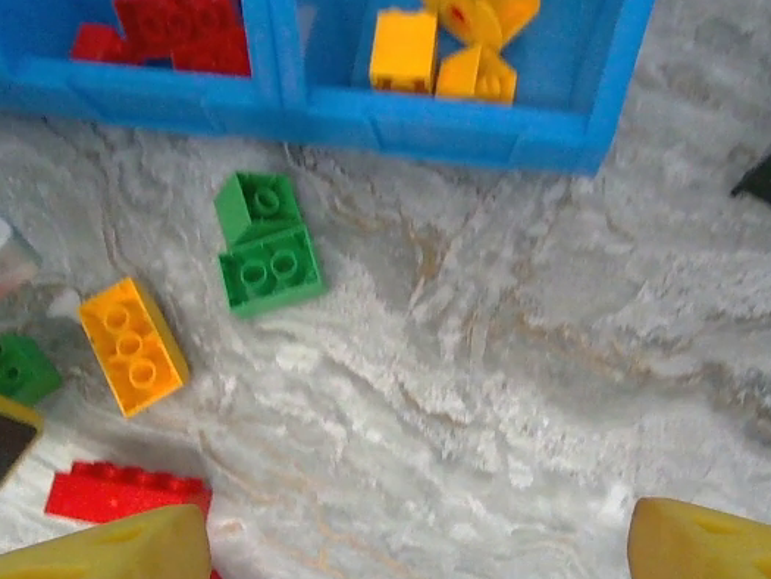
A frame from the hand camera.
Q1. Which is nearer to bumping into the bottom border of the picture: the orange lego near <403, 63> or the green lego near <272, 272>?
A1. the green lego

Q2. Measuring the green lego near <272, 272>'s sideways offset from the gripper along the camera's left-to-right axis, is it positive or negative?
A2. negative

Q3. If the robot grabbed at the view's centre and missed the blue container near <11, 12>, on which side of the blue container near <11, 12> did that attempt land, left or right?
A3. right

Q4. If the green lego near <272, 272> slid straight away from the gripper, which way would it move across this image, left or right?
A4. left

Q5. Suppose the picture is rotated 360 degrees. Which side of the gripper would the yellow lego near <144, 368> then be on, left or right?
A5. left

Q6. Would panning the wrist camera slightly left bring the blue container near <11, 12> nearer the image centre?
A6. yes

